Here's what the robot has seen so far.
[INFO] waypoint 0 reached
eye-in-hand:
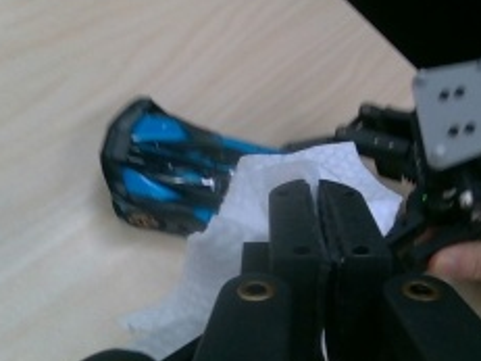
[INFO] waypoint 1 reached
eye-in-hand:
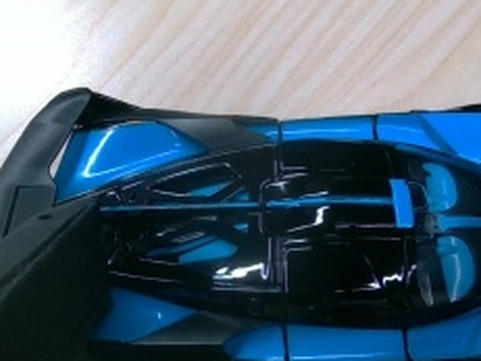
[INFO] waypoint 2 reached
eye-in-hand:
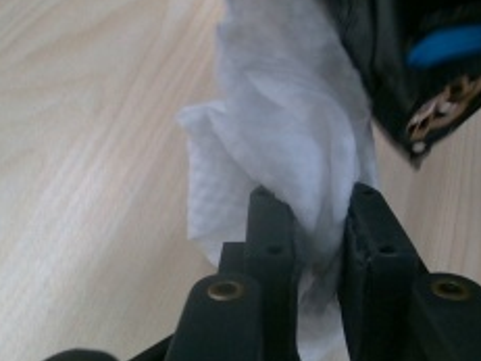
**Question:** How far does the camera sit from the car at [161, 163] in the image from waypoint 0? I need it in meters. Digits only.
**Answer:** 0.253

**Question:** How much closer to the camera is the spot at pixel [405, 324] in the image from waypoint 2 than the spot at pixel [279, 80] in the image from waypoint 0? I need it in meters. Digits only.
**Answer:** 0.280

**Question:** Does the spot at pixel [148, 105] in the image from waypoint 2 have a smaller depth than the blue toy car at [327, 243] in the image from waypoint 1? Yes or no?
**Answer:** no

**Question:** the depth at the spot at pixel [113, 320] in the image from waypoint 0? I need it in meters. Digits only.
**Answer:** 0.234

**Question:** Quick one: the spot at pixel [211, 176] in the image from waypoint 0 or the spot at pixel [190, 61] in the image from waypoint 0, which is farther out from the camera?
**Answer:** spot at pixel [190, 61] in the image from waypoint 0

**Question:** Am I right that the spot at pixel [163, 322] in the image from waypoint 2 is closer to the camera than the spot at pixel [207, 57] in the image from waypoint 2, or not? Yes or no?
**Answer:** yes

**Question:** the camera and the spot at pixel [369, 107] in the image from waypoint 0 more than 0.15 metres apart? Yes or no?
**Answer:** yes

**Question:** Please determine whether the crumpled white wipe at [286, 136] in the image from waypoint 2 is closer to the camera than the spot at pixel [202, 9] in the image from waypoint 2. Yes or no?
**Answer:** yes

